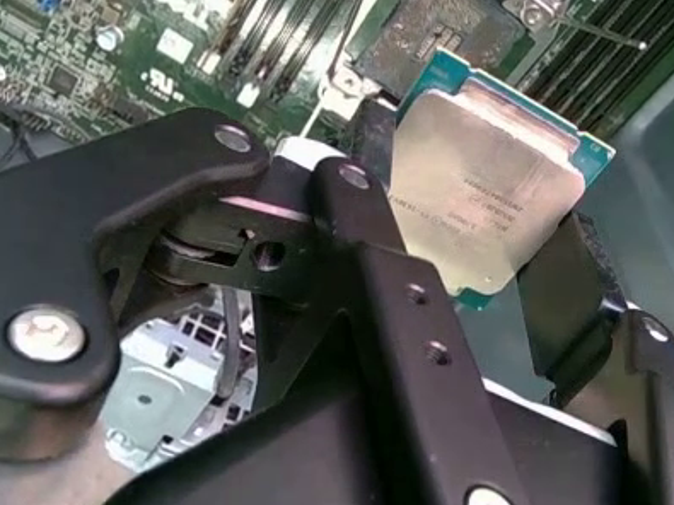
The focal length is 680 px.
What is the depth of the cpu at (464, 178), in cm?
15.2
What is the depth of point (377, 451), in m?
0.07
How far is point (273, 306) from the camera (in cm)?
11.0
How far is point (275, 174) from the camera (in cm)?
11.2
